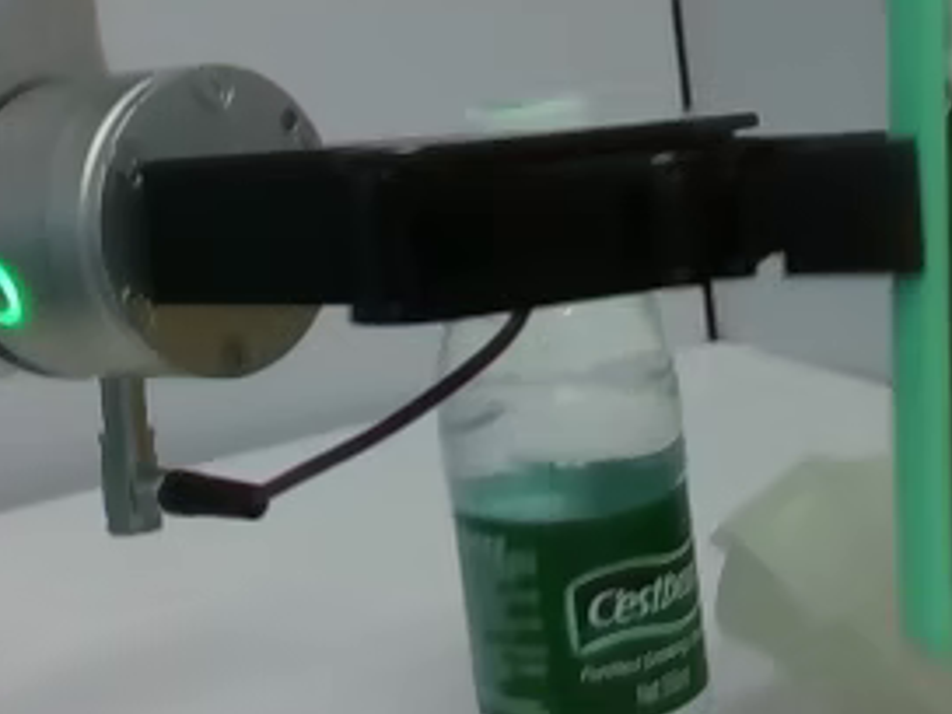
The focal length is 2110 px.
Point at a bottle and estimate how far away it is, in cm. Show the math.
Location: (561, 446)
Edges: (468, 590), (694, 562)
Span in the image = √((694 − 468)² + (590 − 562)²) = 228 px
True span ≈ 5.6 cm
Distance = focal length × true span ÷ span in the image = 2110 × 5.6 ÷ 228 = 51.8 cm
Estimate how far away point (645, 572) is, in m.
0.517
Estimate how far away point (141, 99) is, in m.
0.388
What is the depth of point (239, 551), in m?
0.802
